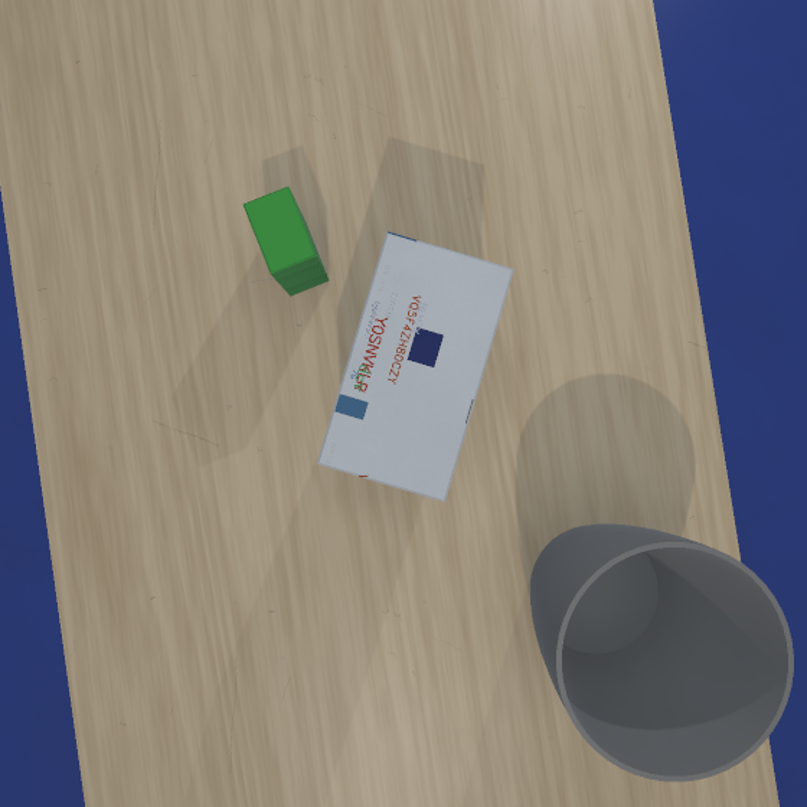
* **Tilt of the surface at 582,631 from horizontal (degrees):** 0
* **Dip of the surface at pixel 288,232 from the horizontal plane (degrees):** 0
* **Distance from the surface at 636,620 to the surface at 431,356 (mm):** 184
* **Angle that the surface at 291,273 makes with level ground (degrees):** 89
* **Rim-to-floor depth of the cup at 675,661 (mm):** 89
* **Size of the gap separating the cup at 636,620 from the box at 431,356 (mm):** 56
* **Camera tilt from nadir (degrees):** 1
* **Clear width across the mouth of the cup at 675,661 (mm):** 79
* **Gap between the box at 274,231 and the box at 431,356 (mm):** 30
